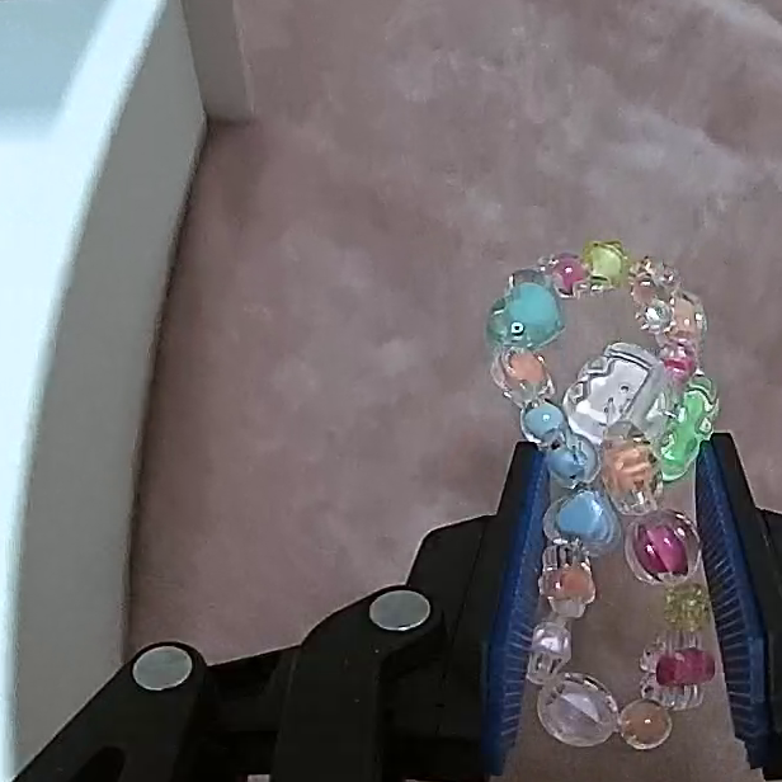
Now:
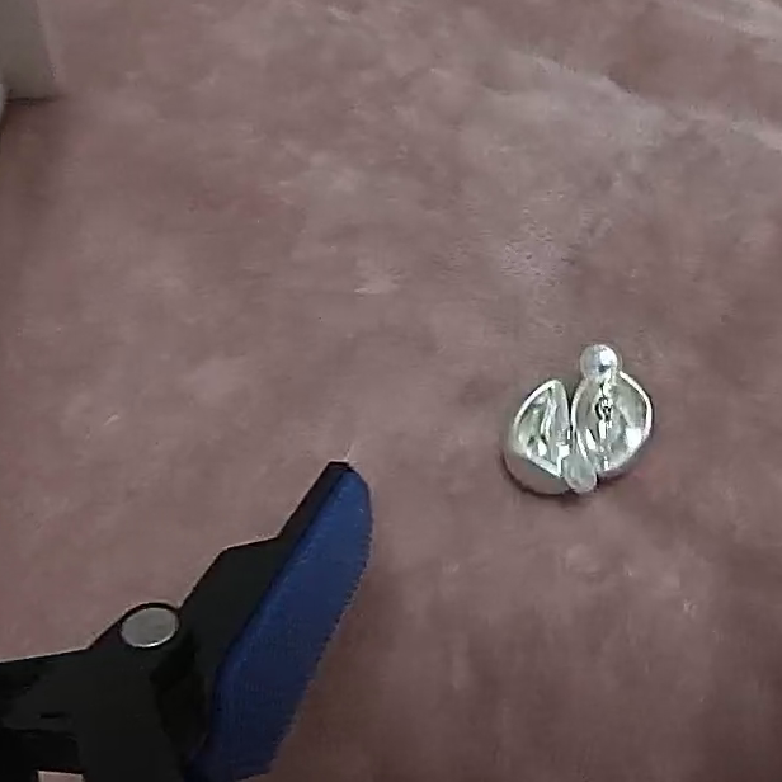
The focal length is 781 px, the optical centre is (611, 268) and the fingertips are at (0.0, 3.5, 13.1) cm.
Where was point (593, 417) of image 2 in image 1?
[674, 406]
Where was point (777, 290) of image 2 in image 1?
out of view
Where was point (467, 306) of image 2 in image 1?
[584, 312]
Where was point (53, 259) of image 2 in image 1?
[260, 260]
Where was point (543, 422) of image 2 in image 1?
[637, 407]
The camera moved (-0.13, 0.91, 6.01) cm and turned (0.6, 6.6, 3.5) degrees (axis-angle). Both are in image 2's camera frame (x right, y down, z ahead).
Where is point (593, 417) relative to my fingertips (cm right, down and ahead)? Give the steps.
In image 1: (674, 406)
Lens distortion: small
With the camera's turn undone = (674, 406) rotated by (-0.6, -6.6, -3.5) degrees = (593, 413)
Disparity in y = 413 - 417 = -4 px, too small to triangulate
Estimated depth ≈ 16.9 cm
Right of the camera = (x - centre x) * depth / focal length = (593 - 611) * 16.9 / 781 = -0.4 cm
Down from the camera = (y - centre y) * depth / focal length = (417 - 268) * 16.9 / 781 = 3.2 cm
Offset = (right, down, depth) - fingertips = (-0.4, 3.2, 16.9) - (0.0, 3.5, 13.1) = (-0.4, -0.3, 3.8) cm
Between the fingers? no
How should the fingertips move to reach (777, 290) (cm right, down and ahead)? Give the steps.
In image 1: out of view, so can't triangulate
Estimated depth ≈ 20.2 cm
Right of the camera = (x - centre x) * depth / focal length = (777 - 611) * 20.2 / 781 = 4.3 cm
Down from the camera = (y - centre y) * depth / focal length = (290 - 268) * 20.2 / 781 = 0.6 cm
Offset = (right, down, depth) - fingertips = (4.3, 0.6, 20.2) - (0.0, 3.5, 13.1) = (4.3, -2.9, 7.1) cm
Between the fingers? no
